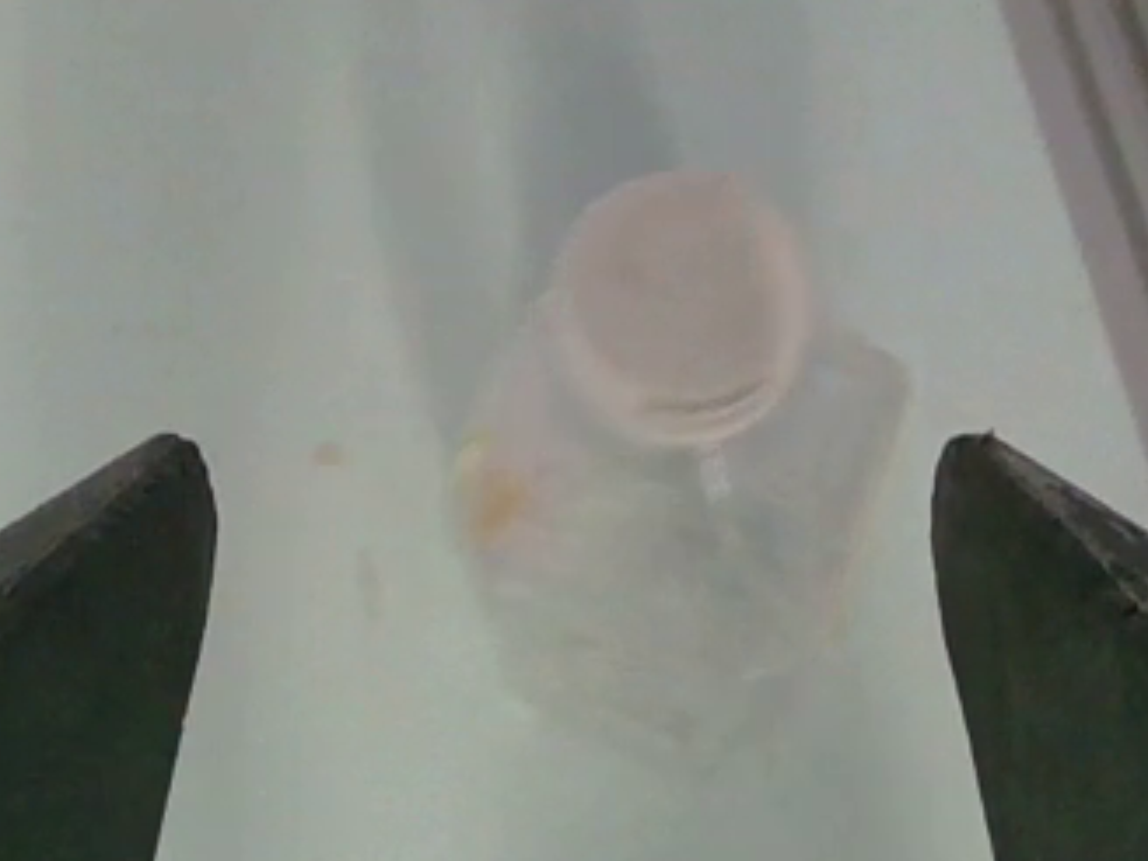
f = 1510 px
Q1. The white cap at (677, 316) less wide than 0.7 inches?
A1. Nope.

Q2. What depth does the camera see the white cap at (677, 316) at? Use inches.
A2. 9.4 inches.

